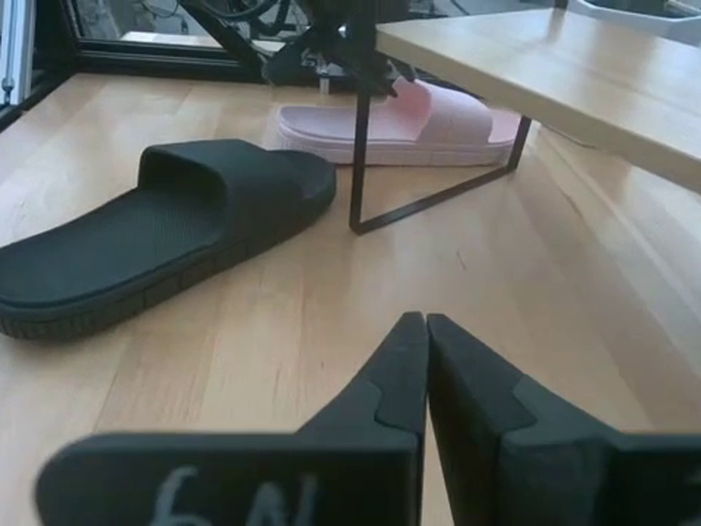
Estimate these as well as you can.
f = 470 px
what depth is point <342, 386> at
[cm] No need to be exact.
25 centimeters
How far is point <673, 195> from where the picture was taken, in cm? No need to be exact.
44 centimeters
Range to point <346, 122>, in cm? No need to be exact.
49 centimeters
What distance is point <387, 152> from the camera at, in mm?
431 millimeters
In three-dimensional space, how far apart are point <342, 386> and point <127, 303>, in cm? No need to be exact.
13 centimeters
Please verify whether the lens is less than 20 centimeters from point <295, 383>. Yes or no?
no
